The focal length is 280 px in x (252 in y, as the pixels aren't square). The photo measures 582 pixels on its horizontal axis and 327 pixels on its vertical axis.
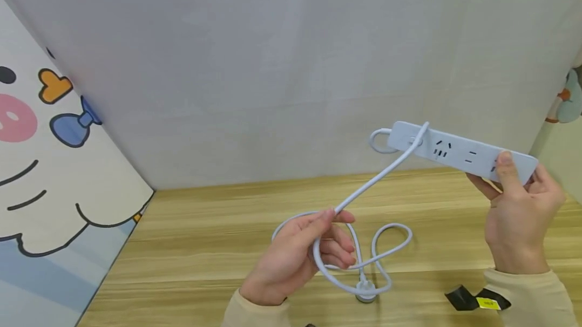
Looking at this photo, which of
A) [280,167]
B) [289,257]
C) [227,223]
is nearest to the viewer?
[289,257]

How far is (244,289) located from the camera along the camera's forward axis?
313 mm

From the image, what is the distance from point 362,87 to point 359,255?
391 mm

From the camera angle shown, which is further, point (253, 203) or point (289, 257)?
point (253, 203)

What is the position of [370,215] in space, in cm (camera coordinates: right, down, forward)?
(18.5, 13.3, 62.8)

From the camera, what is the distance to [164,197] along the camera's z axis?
2.506ft

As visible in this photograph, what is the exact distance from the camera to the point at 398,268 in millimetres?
498

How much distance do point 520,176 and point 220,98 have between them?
1.842 feet

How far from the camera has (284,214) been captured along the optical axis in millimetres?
654

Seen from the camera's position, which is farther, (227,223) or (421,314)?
(227,223)

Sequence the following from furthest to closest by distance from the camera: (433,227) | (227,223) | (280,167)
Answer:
(280,167) > (227,223) > (433,227)

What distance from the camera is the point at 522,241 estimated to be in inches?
11.44

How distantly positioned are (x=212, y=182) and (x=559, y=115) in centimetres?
83.2

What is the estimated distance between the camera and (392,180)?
68.7 cm

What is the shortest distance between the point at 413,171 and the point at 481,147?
0.362 meters

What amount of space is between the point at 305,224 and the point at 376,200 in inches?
14.69

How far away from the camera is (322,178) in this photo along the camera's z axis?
0.736 m

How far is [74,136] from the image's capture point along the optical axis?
1.900 feet

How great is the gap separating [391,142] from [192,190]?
1.875 feet

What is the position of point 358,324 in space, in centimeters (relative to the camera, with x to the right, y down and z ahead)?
(11.1, 29.6, 44.2)

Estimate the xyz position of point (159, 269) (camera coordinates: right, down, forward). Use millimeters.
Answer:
(-278, 250, 582)

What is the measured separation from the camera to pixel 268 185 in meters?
0.740
